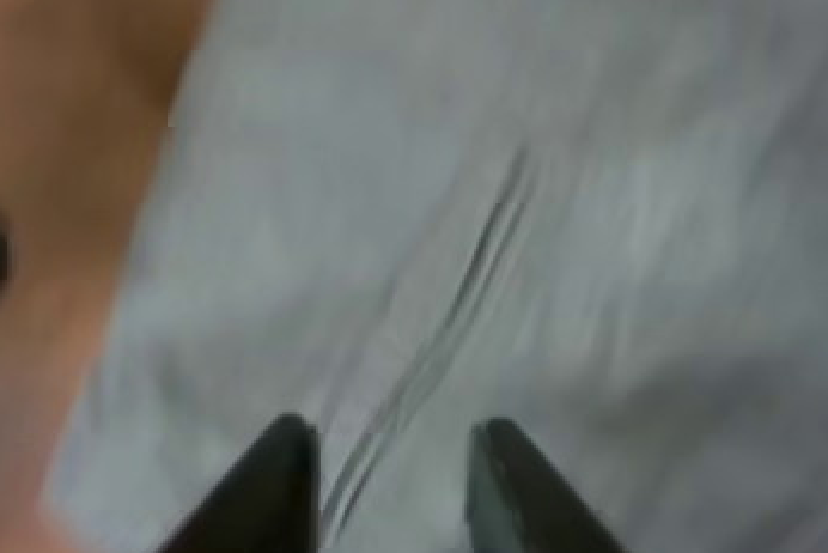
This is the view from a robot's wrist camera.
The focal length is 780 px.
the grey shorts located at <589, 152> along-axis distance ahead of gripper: 14.7 cm
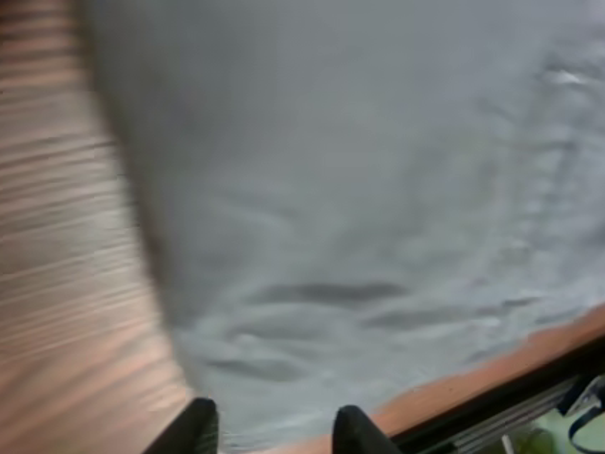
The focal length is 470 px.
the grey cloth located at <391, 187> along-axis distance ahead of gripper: 10.3 cm
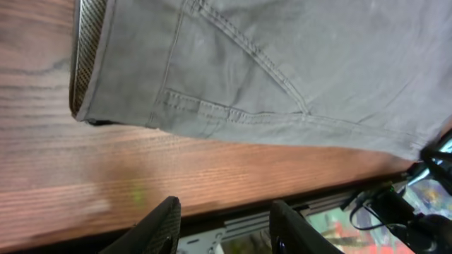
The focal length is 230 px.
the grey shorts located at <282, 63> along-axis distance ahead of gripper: 13.0 cm
